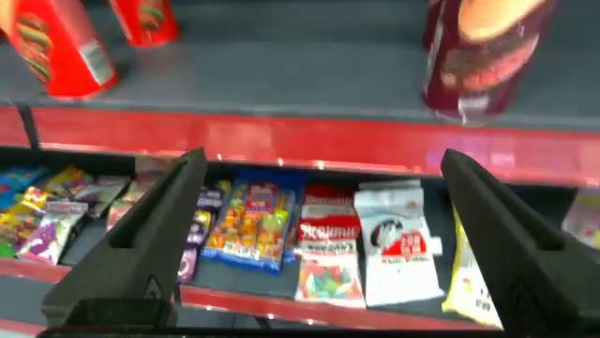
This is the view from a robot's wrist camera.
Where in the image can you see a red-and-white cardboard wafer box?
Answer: This image doesn't seem to have a red-and-white cardboard wafer box in it.
Give the pixel coordinates of a red can.
Answer: (56, 47)
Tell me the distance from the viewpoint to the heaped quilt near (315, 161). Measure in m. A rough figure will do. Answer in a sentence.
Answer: I can't find the heaped quilt in this picture.
Locate a red strip and estimate the distance from the camera (m).
Answer: (310, 140), 0.26m
